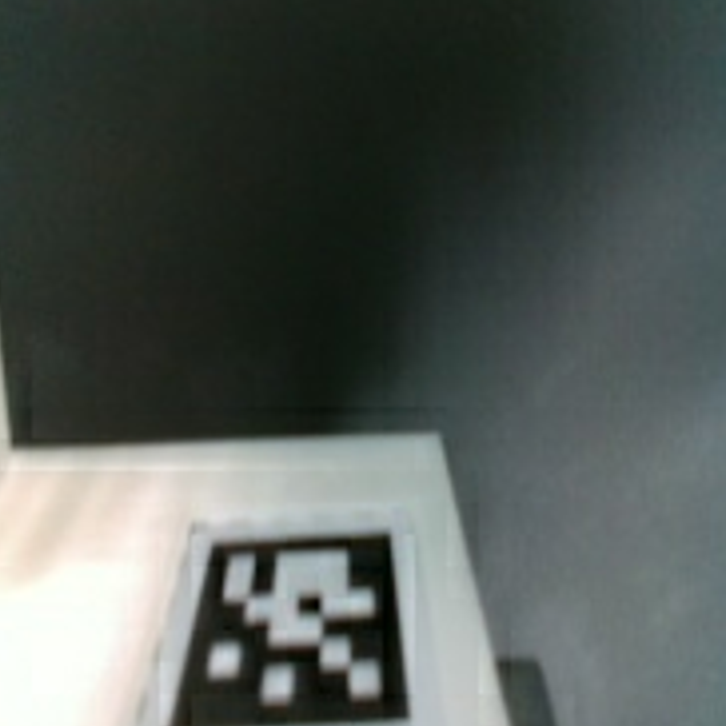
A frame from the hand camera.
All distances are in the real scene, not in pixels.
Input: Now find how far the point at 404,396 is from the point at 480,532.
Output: 2.1 centimeters
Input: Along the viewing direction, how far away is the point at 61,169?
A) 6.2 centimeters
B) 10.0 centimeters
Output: B)
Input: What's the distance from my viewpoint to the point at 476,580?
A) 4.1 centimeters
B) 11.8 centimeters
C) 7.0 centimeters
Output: B)
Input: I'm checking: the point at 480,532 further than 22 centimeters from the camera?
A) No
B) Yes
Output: A)
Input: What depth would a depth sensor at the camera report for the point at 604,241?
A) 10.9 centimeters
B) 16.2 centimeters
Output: A)
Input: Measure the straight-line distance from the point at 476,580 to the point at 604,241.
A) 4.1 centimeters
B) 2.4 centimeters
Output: A)
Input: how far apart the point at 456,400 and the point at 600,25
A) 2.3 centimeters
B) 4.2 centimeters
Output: B)
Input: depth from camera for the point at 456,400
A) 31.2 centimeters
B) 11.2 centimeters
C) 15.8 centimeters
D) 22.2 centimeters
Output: B)
